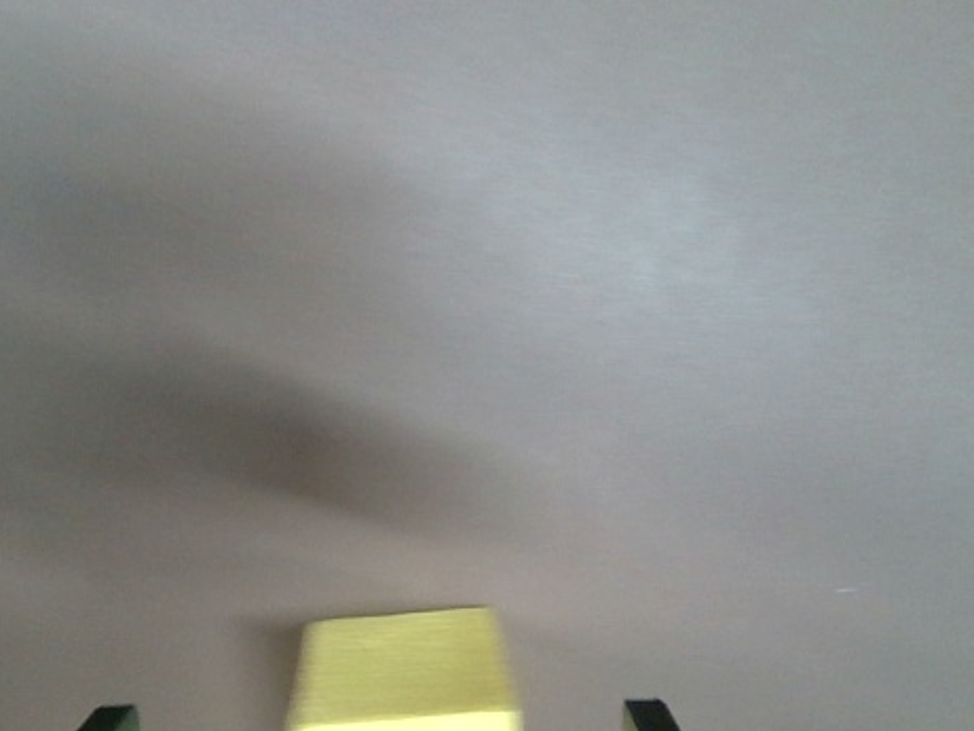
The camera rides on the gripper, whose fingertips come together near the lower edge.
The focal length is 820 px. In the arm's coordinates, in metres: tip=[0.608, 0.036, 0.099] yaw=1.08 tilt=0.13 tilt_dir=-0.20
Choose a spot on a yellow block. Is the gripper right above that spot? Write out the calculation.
Yellow block: pixel (402, 719)
Where the gripper would land: (388, 521)
Offset right in the image ≈ 0.003 m
Offset up in the image ≈ -0.040 m
Image right, in the arm's axes = (cos(yaw), sin(yaw)) = (cos(1.08), sin(1.08)) = (0.471, 0.882)
Image up, in the arm's axes = (-sin(yaw), cos(yaw)) = (-0.882, 0.471)
Move = offset right * image right + offset up * image up = 0.003 * (0.471, 0.882) + (-0.040) * (-0.882, 0.471) = (0.037, -0.016) m
Target = tip + move = (0.608, 0.036) + (0.037, -0.016) = (0.645, 0.020) m
Distance to move = sqrt(0.037^2 + (-0.016)^2) = 0.040 m
Lined up (within 0.02 m)? 0.040 >= 0.02, so no
